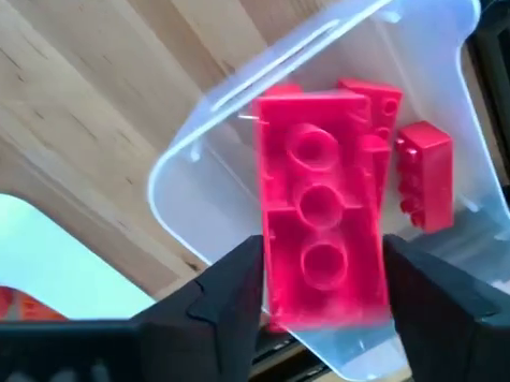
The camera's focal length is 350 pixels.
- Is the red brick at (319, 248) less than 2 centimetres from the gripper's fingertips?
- yes
